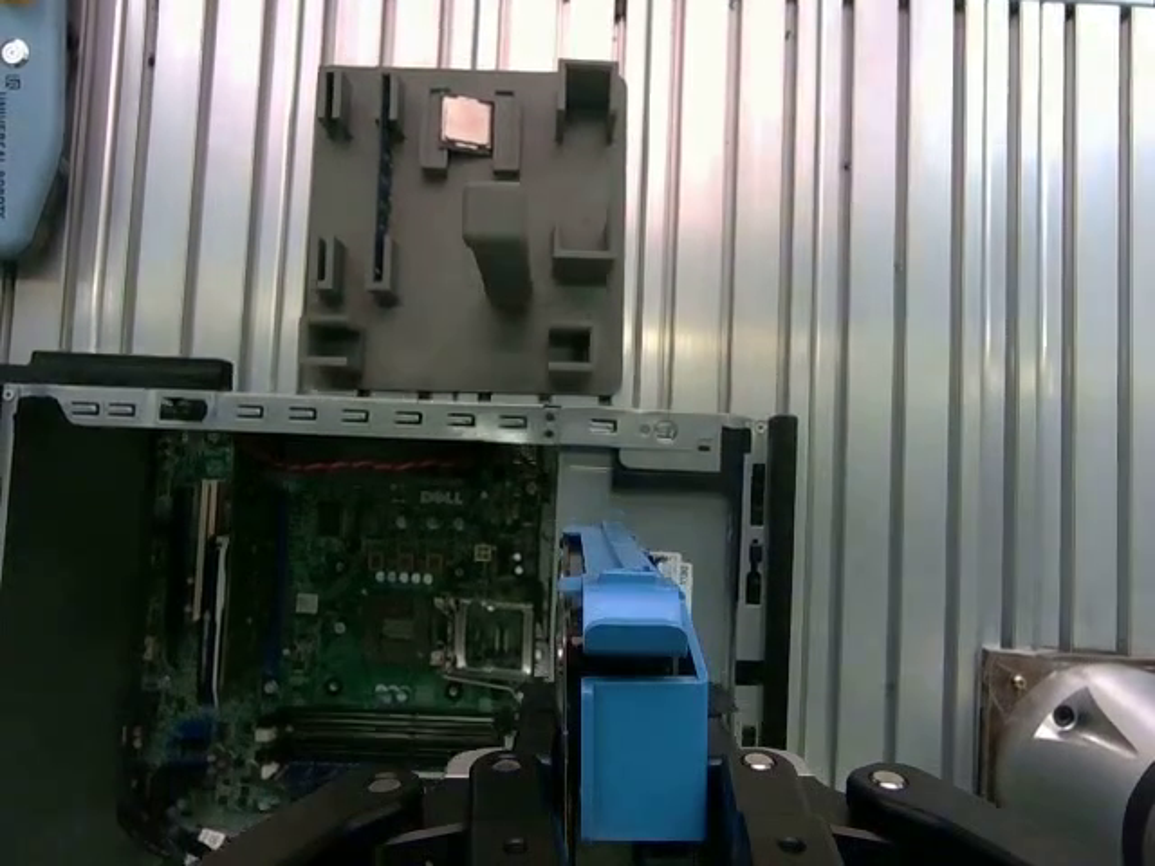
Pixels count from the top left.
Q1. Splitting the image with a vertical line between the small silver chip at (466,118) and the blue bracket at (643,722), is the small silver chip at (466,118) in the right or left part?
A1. left

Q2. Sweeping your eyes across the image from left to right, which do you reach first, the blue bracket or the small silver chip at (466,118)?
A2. the small silver chip

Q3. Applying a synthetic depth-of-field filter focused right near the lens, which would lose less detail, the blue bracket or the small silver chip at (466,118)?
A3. the blue bracket

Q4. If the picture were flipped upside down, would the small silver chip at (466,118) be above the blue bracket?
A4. no

